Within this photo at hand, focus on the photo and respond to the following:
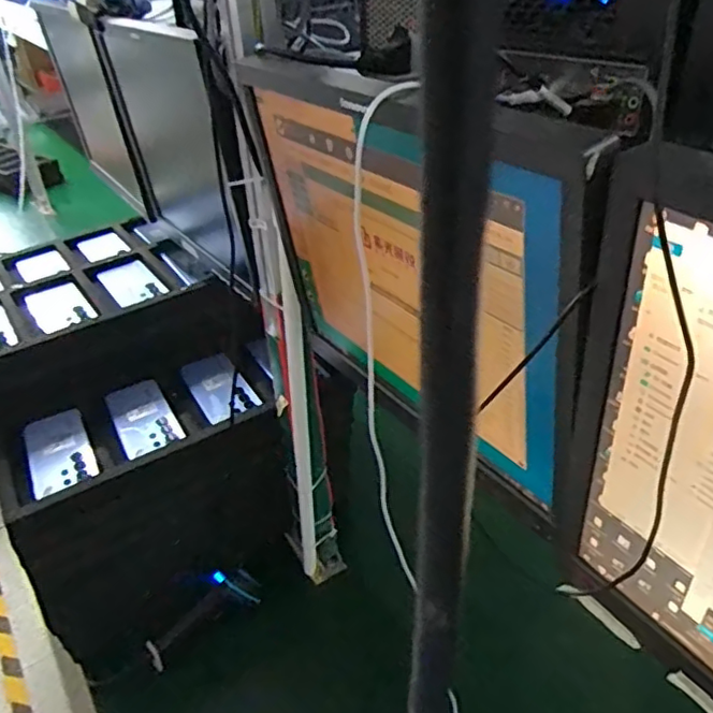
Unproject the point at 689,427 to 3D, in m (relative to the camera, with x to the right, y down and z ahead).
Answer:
(0.168, 0.036, 0.319)

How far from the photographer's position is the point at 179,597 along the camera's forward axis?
2.836 ft

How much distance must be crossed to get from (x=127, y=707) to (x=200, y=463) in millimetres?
317

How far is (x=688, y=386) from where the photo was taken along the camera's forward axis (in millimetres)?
307

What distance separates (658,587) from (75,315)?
35.79 inches

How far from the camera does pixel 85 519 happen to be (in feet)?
2.577

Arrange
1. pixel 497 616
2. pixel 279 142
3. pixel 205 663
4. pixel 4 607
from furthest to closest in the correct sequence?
pixel 4 607
pixel 205 663
pixel 497 616
pixel 279 142

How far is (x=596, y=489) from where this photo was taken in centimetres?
40.4

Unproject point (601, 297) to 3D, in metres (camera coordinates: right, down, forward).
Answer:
(0.129, -0.031, 0.331)

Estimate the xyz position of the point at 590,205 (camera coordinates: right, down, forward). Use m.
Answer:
(0.114, -0.074, 0.309)

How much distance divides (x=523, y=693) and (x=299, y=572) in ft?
1.181

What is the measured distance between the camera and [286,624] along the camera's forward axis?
3.137ft

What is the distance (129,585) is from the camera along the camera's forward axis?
2.725 feet

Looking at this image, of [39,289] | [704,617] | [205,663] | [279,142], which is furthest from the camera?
[39,289]

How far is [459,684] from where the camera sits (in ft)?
2.568

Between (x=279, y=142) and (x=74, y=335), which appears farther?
(x=74, y=335)

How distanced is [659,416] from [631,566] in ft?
0.407

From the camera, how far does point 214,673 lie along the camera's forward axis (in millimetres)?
898

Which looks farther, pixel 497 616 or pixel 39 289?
pixel 39 289

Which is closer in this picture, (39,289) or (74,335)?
(74,335)

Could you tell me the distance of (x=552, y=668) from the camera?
78.3 centimetres

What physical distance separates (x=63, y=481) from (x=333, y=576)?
0.428 m

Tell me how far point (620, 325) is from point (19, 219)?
2.597 m
